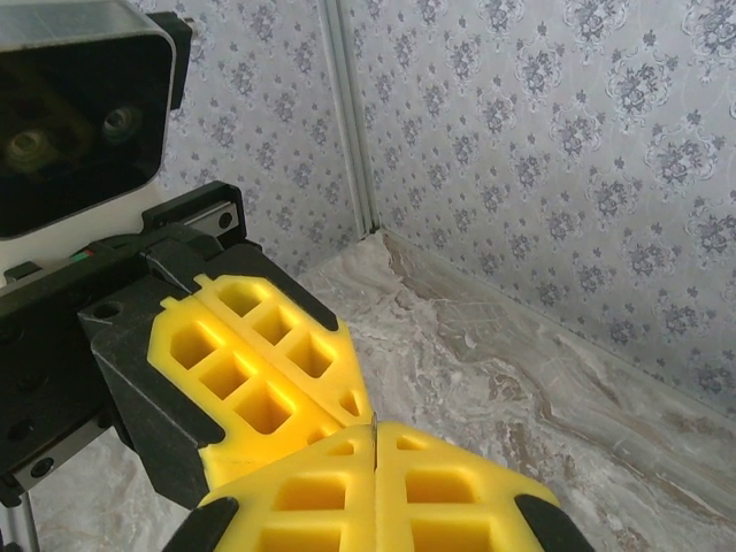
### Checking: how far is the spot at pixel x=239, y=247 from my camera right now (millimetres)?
135 millimetres.

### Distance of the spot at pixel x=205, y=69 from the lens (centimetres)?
65.6 centimetres.

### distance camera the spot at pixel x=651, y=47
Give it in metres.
0.430 metres.

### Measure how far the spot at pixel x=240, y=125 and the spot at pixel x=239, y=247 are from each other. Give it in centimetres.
66.2 centimetres.

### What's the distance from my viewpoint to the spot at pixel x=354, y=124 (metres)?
0.846 metres.

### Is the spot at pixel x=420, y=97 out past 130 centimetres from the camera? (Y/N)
N.

